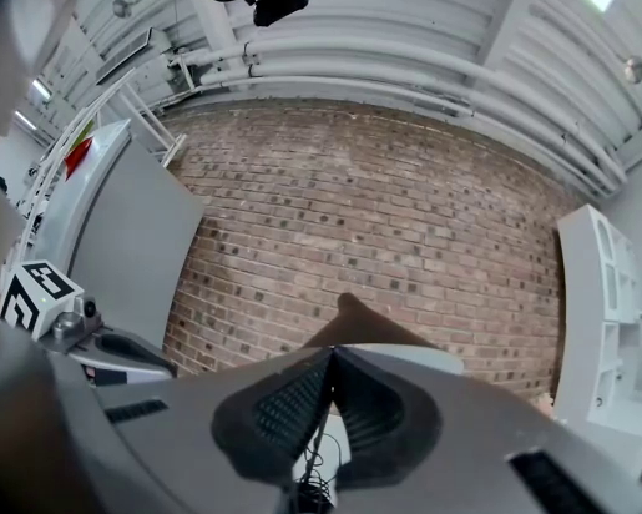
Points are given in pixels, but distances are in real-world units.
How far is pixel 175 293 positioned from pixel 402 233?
1173 mm

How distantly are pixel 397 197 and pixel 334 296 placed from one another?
22.63 inches

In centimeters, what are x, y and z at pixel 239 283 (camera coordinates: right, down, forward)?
(-37.0, 12.3, 83.0)

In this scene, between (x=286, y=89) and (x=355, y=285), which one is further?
(x=286, y=89)

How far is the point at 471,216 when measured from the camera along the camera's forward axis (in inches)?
32.24

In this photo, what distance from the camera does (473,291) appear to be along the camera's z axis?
2.376 feet

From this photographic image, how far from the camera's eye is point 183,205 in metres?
0.733

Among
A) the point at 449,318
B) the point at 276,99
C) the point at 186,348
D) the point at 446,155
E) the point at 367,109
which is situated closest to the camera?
the point at 449,318

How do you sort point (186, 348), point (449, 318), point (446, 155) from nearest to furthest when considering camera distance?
point (449, 318), point (186, 348), point (446, 155)

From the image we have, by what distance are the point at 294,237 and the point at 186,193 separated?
0.536 metres

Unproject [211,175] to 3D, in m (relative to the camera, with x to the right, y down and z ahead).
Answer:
(-0.681, -0.496, 1.027)

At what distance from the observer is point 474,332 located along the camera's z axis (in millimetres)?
675

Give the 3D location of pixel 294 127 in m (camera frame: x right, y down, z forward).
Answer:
(-0.179, -0.830, 1.071)

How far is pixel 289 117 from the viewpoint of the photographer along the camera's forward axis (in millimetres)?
1108

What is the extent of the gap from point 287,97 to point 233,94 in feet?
1.944

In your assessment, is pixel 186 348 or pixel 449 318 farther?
pixel 186 348

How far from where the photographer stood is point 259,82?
1.029 m

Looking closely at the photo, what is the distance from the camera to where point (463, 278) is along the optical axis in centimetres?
74.5

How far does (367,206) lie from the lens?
2.878ft

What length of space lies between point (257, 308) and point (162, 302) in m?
0.445

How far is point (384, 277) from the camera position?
0.783 metres

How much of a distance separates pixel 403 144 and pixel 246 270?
1.130 metres
